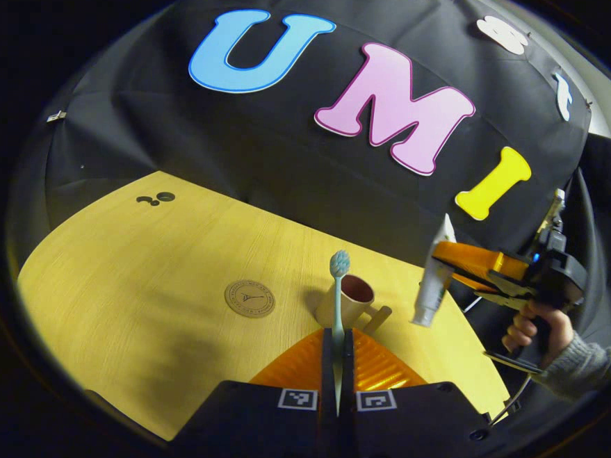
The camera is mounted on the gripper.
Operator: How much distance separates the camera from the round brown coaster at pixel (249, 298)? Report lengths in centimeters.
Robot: The round brown coaster at pixel (249, 298) sits about 39.1 centimeters away.
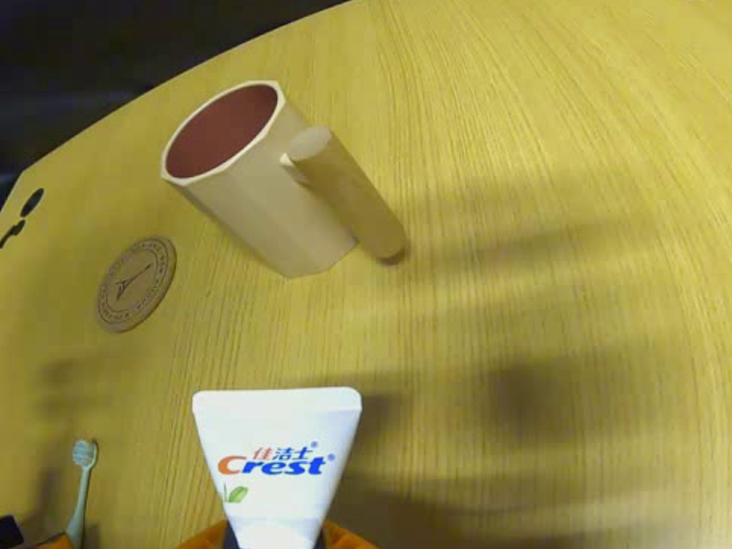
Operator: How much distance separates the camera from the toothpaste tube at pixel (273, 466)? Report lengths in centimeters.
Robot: The toothpaste tube at pixel (273, 466) sits about 11.0 centimeters away.
